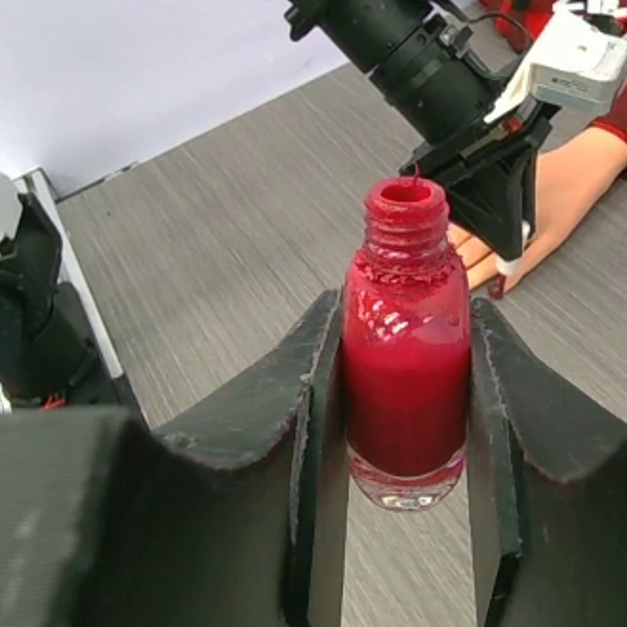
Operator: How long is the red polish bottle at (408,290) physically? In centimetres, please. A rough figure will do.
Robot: 5 cm
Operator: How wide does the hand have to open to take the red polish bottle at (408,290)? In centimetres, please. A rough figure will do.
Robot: 2 cm
